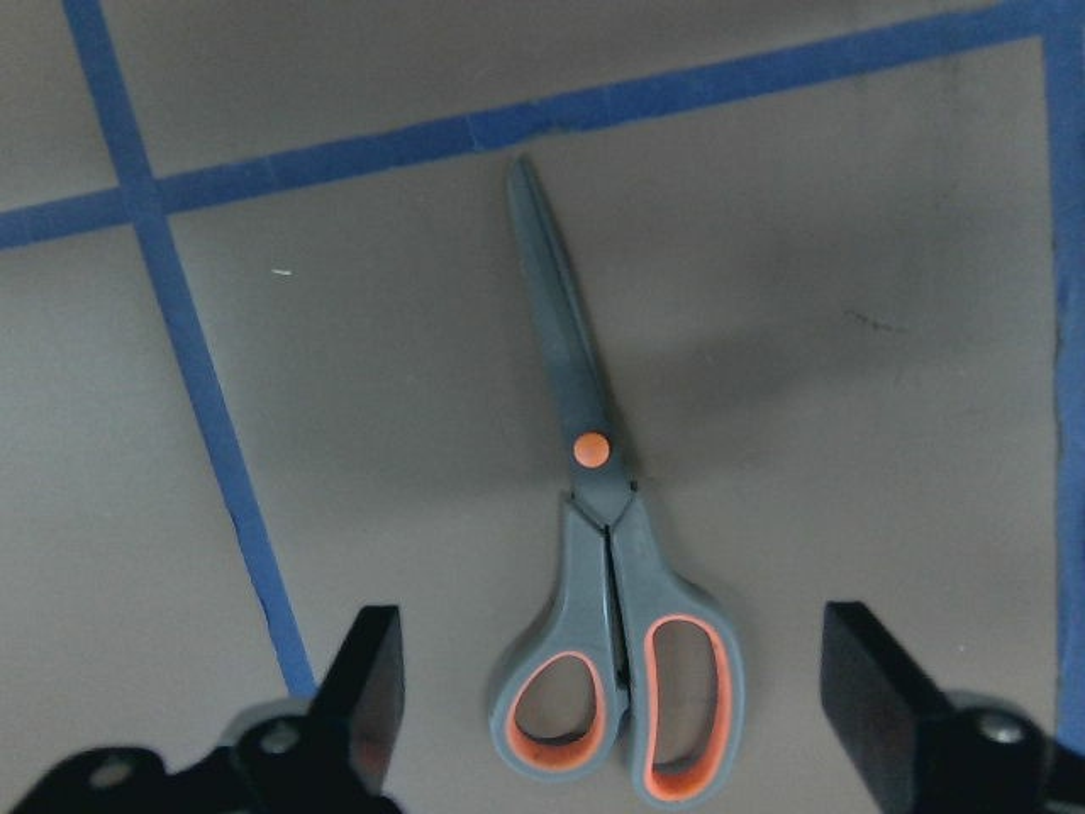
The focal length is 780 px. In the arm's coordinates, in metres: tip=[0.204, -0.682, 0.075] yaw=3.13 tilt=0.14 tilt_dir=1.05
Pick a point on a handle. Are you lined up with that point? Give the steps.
Handle: pixel (578, 623)
Spot straight below the gripper: (606, 550)
Gap right in the image ≈ -0.008 m
Gap up in the image ≈ -0.023 m
Image right, in the arm's axes = (cos(yaw), sin(yaw)) = (cos(3.13), sin(3.13)) = (-1.000, 0.012)
Image up, in the arm's axes = (-sin(yaw), cos(yaw)) = (-0.012, -1.000)
Move = gap right × image right + gap up × image up = -0.008 × (-1.000, 0.012) + (-0.023) × (-0.012, -1.000) = (0.008, 0.023) m
New position = tip + move = (0.204, -0.682) + (0.008, 0.023) = (0.212, -0.659) m
Length of the move = √(0.008² + 0.023²) = 0.024 m
Lined up (within 0.02 m)? 0.024 ≥ 0.02, so no
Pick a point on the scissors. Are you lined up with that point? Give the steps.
Scissors: pixel (616, 584)
Spot straight below the gripper: (606, 550)
Gap right in the image ≈ 0.003 m
Gap up in the image ≈ -0.013 m
Image right, in the arm's axes = (cos(yaw), sin(yaw)) = (cos(3.13), sin(3.13)) = (-1.000, 0.012)
Image up, in the arm's axes = (-sin(yaw), cos(yaw)) = (-0.012, -1.000)
Move = gap right × image right + gap up × image up = 0.003 × (-1.000, 0.012) + (-0.013) × (-0.012, -1.000) = (-0.003, 0.013) m
New position = tip + move = (0.204, -0.682) + (-0.003, 0.013) = (0.201, -0.669) m
Length of the move = √((-0.003)² + 0.013²) = 0.013 m
Lined up (within 0.02 m)? 0.013 < 0.02, so yes
